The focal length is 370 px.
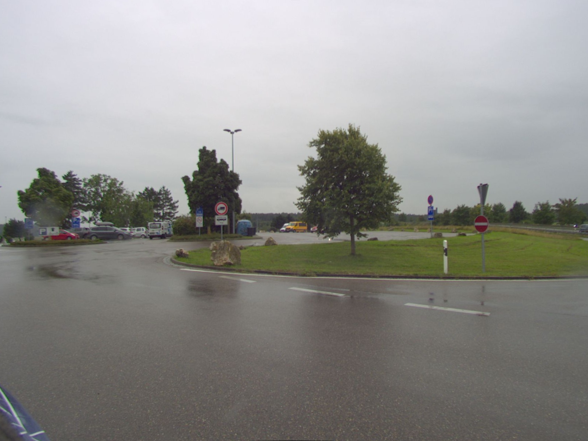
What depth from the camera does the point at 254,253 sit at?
18036mm

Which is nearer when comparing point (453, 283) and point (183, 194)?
point (453, 283)

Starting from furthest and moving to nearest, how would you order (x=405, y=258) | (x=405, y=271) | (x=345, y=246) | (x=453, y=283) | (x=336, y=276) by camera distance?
(x=345, y=246)
(x=405, y=258)
(x=405, y=271)
(x=336, y=276)
(x=453, y=283)

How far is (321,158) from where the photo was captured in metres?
17.7

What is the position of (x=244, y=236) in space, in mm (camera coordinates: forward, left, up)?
(35738, 4760, -1537)

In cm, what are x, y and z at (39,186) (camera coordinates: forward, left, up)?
(3138, 2162, 279)

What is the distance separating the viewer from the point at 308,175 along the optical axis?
15.7 metres

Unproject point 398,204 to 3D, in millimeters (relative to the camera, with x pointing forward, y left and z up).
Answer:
(15661, -4475, 681)

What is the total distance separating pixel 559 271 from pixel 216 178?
2491cm

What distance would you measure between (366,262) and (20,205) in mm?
30574

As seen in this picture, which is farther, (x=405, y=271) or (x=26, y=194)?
(x=26, y=194)

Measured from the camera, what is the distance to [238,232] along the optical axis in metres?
35.8

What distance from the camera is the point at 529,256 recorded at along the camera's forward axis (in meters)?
17.9

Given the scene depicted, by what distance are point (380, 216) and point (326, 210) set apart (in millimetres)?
3026

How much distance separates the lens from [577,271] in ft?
42.6

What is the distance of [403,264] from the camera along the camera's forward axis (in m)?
14.6

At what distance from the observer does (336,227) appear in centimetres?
1494

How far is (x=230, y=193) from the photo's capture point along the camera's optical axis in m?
33.0

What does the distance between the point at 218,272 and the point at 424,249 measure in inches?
459

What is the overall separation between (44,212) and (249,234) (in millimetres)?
17418

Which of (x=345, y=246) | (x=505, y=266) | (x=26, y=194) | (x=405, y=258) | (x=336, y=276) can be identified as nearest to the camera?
(x=336, y=276)

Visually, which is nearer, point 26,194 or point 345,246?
point 345,246

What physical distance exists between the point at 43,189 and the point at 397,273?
104 ft
